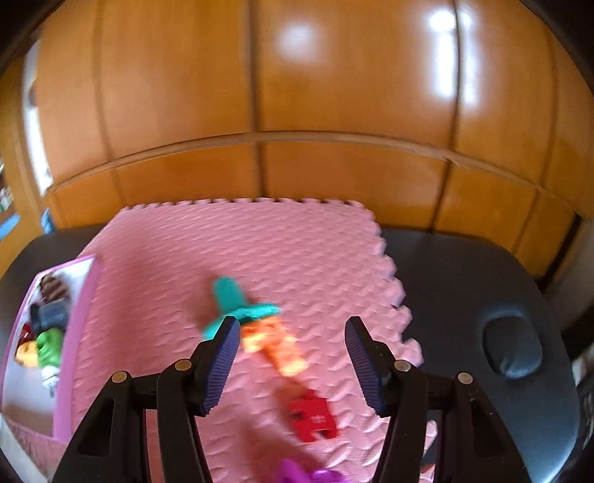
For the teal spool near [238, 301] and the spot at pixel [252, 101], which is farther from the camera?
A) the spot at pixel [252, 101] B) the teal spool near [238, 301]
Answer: A)
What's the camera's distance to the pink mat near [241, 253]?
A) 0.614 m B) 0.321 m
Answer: B)
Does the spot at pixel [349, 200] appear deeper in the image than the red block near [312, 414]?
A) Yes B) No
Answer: A)
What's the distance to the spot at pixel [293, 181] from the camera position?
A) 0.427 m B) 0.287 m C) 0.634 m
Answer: A)
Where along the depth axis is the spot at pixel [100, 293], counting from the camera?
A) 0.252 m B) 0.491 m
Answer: A)
